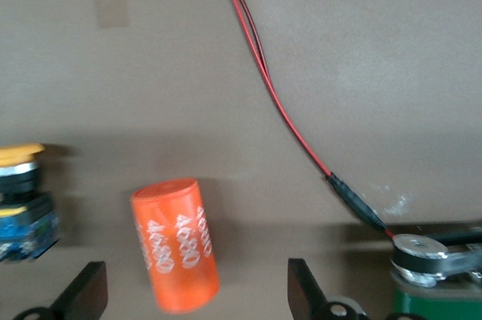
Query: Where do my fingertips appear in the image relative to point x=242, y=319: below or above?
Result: above
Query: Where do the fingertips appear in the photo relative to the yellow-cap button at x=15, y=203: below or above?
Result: below
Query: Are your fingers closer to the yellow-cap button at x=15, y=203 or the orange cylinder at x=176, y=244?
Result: orange cylinder
